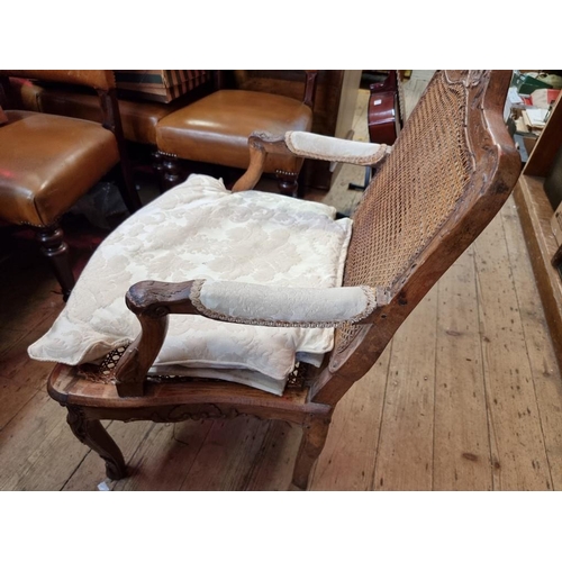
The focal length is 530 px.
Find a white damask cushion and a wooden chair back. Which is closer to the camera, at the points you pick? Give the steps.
White damask cushion: pixel (210, 254), depth ≈ 93.6 cm
Wooden chair back: pixel (424, 210), depth ≈ 72.0 cm
Compare the depths: 72.0 < 93.6
Answer: wooden chair back
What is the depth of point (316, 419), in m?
0.83
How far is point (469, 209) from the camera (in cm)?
58.9
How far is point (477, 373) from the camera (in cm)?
128.8
